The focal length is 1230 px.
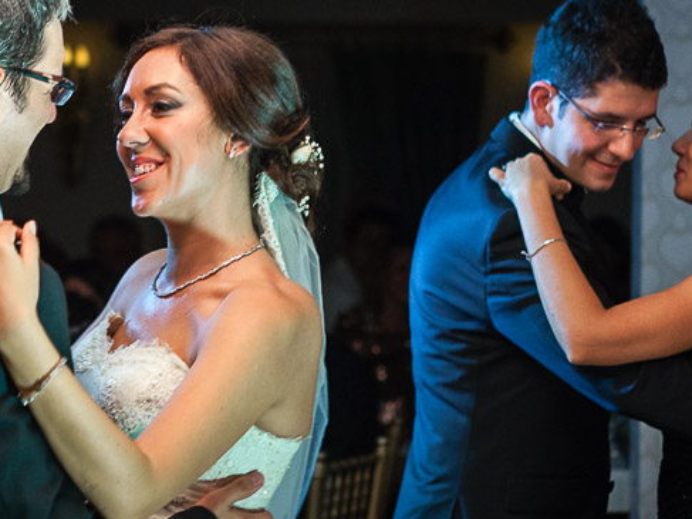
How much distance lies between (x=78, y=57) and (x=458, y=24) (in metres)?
2.46

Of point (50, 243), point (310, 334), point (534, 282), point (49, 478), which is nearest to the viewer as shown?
point (49, 478)

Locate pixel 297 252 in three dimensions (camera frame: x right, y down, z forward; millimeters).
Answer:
(-92, -14, 2335)

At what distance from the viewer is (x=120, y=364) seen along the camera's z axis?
6.93 ft

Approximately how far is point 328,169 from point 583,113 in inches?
221

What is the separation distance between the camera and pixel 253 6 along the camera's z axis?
25.5 ft

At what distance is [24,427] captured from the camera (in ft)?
4.90

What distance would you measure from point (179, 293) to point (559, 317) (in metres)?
0.73

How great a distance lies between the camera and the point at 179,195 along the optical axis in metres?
2.18

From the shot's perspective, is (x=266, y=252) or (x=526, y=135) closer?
(x=266, y=252)

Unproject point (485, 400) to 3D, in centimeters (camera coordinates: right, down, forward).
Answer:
(28, 29, 255)

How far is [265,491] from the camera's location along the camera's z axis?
2.10 meters

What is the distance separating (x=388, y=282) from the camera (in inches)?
244

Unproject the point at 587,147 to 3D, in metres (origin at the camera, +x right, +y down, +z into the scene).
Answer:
(0.51, -0.24, 2.64)

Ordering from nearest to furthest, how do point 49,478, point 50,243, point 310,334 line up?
point 49,478, point 310,334, point 50,243

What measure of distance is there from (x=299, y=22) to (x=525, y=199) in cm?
567

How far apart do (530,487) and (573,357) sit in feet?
1.00

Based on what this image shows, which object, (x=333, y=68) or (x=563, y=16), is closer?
(x=563, y=16)

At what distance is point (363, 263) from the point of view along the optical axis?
7004mm

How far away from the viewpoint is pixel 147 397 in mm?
2042

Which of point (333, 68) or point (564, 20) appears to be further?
point (333, 68)

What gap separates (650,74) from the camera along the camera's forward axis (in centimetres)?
265

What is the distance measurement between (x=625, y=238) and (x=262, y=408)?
4.83 m
